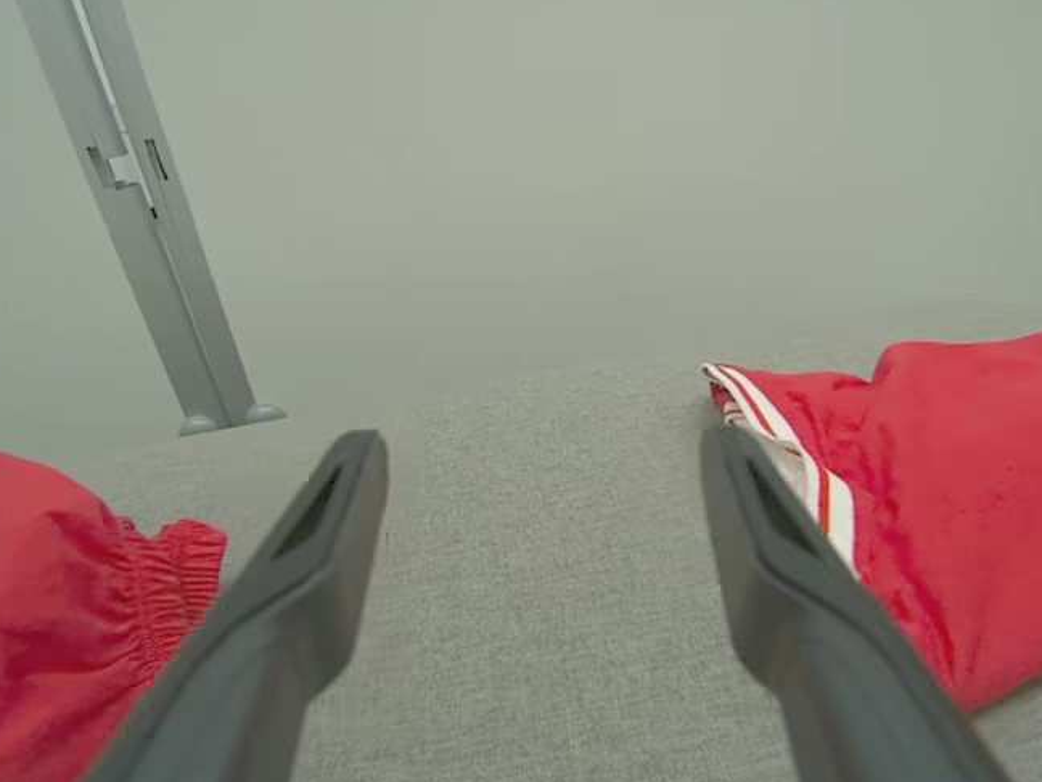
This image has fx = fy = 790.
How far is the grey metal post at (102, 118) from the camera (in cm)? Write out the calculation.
Actual span ≈ 8.0 cm
Opposite edges: (67, 132), (153, 100)
Span in the image = √((153 - 67)² + (132 - 100)²) = 92 px
Depth = focal length × actual span / span in the image = 790 × 8.0 / 92 = 68.7 cm
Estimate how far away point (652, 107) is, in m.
0.69
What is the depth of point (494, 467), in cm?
37.3
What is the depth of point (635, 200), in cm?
72.8
